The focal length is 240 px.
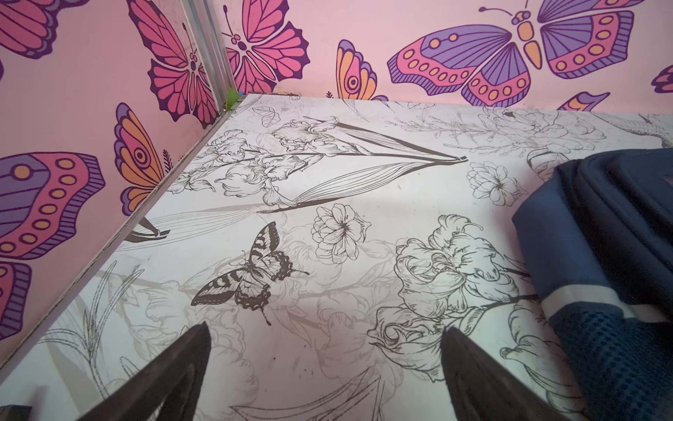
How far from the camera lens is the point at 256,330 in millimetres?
170

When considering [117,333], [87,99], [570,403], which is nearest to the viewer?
[570,403]

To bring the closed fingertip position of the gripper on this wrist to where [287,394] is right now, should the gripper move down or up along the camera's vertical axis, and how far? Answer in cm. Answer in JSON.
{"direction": "down", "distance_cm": 5.8}

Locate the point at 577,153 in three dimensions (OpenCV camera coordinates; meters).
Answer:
(0.301, -0.057, 0.278)

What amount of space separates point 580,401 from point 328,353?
149 millimetres

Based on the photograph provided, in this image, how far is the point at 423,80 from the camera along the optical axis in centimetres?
38.6

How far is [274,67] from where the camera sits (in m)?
0.417

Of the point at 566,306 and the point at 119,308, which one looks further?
the point at 119,308

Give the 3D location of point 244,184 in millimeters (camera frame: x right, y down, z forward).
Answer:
(-89, -22, 269)

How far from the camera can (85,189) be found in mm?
254

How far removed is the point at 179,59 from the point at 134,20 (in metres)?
0.072

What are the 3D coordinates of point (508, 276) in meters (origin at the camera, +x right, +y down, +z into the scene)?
(0.147, 0.053, 0.187)

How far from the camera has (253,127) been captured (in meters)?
0.345

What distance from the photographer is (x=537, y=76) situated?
1.153 ft

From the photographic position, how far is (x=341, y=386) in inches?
5.78

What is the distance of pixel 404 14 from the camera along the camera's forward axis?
33.4 centimetres

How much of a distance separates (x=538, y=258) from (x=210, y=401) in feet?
0.813

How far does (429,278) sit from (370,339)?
0.066m

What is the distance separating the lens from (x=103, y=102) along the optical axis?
26.1 centimetres

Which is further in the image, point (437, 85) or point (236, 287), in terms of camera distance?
point (437, 85)

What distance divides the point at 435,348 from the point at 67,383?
0.243m

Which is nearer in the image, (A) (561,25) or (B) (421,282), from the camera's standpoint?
(B) (421,282)

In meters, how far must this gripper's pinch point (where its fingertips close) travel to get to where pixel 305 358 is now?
0.078

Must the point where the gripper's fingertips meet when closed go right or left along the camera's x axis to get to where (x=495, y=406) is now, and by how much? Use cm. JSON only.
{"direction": "right", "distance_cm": 5.0}

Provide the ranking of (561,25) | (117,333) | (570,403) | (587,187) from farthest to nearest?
(561,25)
(587,187)
(117,333)
(570,403)

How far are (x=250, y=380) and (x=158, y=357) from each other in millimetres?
96

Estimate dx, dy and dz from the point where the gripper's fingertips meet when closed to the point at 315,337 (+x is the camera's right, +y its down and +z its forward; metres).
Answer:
(-0.005, 0.035, 0.071)
